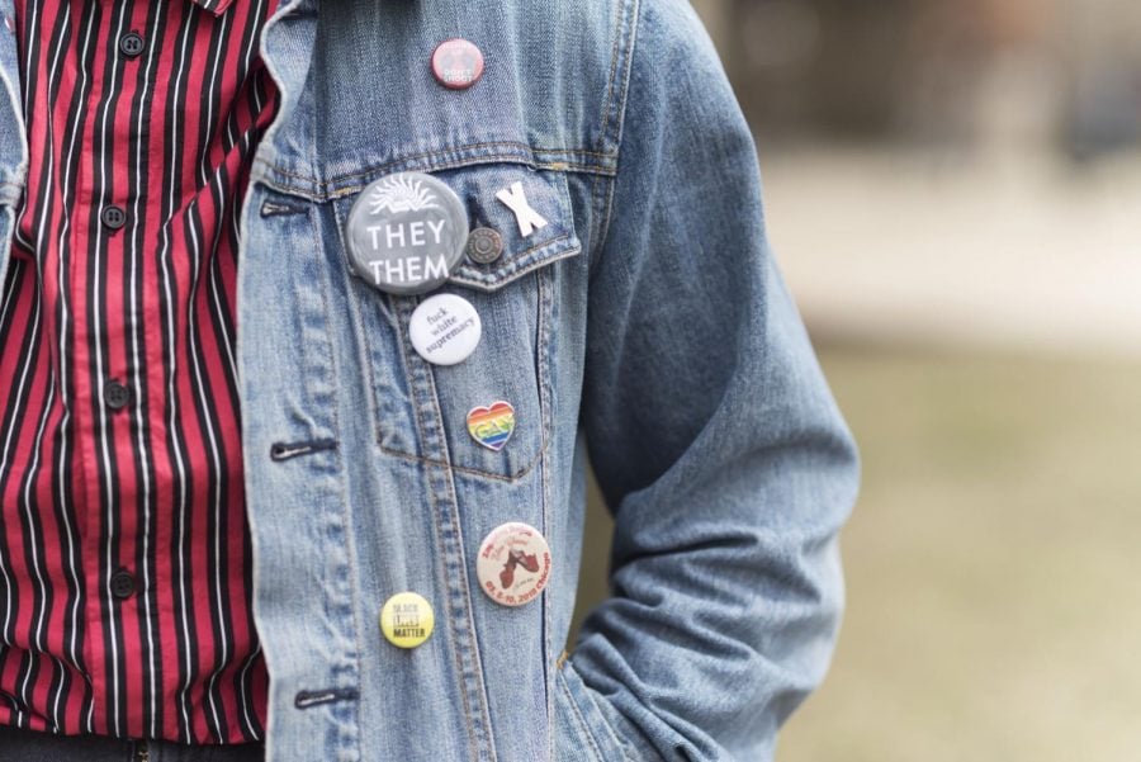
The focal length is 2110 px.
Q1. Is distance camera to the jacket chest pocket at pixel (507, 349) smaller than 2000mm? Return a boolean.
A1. True

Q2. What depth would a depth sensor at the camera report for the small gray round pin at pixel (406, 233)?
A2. Approximately 985mm

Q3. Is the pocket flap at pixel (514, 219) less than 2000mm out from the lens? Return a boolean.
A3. True

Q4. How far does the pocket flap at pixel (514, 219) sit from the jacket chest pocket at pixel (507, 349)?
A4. Approximately 64mm

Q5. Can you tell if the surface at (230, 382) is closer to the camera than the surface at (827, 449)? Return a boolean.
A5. True

